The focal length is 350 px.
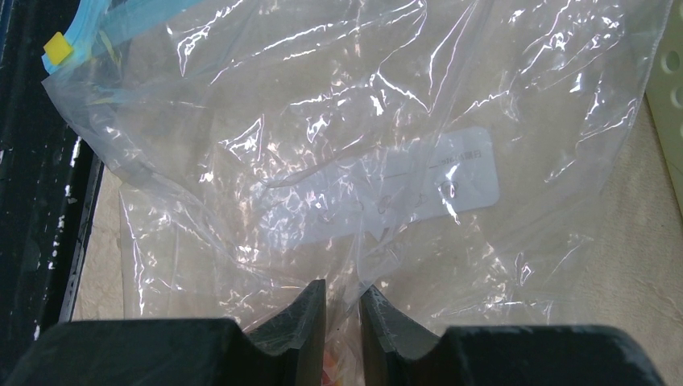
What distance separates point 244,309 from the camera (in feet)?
0.62

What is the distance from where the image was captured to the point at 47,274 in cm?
20.7

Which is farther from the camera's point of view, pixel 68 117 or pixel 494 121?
pixel 68 117

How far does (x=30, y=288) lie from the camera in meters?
0.21

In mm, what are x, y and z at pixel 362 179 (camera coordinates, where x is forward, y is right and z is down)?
(177, 8, -9)

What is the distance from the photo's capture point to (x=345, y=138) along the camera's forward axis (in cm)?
17.8

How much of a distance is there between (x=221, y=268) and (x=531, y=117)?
177 millimetres

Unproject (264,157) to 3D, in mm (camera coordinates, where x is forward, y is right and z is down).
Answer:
(184, -44, -21)

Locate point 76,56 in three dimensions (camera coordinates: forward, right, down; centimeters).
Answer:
(15.6, -12.3, -6.4)

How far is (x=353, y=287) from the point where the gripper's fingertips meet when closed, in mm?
35

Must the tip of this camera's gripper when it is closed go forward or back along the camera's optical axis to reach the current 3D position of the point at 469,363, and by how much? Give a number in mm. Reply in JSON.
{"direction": "back", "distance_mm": 115}

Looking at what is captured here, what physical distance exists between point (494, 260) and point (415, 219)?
4.4 cm

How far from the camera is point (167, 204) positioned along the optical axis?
7.59 inches

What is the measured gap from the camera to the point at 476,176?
17.2 cm

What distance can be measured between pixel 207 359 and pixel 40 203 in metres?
0.24

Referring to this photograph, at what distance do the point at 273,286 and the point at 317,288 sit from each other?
0.07 meters

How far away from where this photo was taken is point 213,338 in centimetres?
3.3

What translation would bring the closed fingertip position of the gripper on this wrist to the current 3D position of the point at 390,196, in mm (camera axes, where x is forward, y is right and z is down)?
(30, 24, -36)

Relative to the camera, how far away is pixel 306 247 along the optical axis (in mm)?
182

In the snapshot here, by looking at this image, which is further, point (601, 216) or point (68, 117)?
point (68, 117)

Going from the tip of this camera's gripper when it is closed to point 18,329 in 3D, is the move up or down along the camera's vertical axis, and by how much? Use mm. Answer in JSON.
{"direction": "down", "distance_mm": 44}

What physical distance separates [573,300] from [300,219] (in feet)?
0.46

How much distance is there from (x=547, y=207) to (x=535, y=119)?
0.04 meters

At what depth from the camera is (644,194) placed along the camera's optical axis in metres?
0.16
